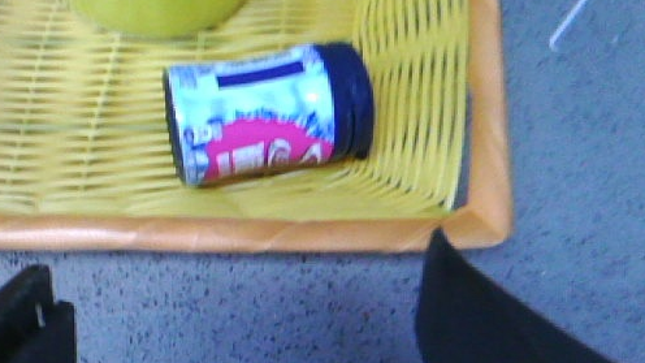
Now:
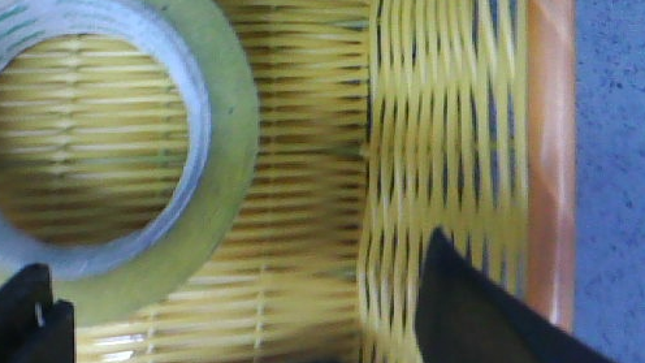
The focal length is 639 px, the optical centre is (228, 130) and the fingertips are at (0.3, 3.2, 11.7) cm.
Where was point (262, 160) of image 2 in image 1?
out of view
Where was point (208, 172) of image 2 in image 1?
out of view
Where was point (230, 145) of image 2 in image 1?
out of view
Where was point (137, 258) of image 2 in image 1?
out of view
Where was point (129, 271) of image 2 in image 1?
out of view
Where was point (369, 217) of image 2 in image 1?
[360, 1]
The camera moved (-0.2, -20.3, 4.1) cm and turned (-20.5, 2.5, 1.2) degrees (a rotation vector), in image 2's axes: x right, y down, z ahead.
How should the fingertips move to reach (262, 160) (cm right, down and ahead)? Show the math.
Same point in image 1: out of view, so can't triangulate
Depth: about 23.4 cm
Right of the camera = (x - centre x) * depth / focal length = (262 - 228) * 23.4 / 639 = 1.2 cm
Down from the camera = (y - centre y) * depth / focal length = (160 - 130) * 23.4 / 639 = 1.1 cm
From the fingertips = (right, down, depth) - fingertips = (1.2, 1.1, 23.4) - (0.3, 3.2, 11.7) = (0.9, -2.1, 11.7) cm
Between the fingers? no
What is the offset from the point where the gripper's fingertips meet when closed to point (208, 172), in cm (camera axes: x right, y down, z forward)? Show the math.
Same point in image 1: out of view, so can't triangulate
Depth: about 18.4 cm
Right of the camera = (x - centre x) * depth / focal length = (208 - 228) * 18.4 / 639 = -0.6 cm
Down from the camera = (y - centre y) * depth / focal length = (172 - 130) * 18.4 / 639 = 1.2 cm
From the fingertips = (right, down, depth) - fingertips = (-0.6, 1.2, 18.4) - (0.3, 3.2, 11.7) = (-0.9, -2.0, 6.7) cm
Between the fingers? no
